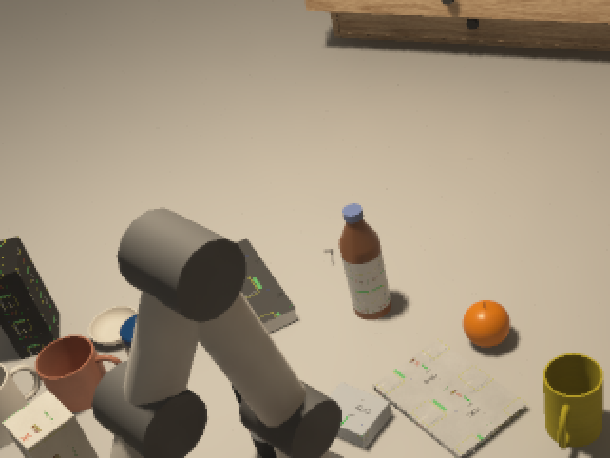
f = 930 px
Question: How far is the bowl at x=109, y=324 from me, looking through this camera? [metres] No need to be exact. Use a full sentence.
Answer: Along the camera's viewing axis, the bowl at x=109, y=324 is 1.6m out.

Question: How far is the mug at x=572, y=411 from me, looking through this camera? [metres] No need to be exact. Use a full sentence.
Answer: Along the camera's viewing axis, the mug at x=572, y=411 is 1.2m out.

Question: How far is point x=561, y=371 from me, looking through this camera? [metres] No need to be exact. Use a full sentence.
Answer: Along the camera's viewing axis, point x=561, y=371 is 1.2m out.

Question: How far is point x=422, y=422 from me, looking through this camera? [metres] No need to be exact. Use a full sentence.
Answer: Along the camera's viewing axis, point x=422, y=422 is 1.3m out.

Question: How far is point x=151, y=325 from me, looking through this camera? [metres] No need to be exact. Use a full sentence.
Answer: Along the camera's viewing axis, point x=151, y=325 is 0.9m out.

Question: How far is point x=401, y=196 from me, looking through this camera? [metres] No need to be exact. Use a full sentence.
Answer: Along the camera's viewing axis, point x=401, y=196 is 1.7m out.

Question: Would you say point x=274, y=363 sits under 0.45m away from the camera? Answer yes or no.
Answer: No.

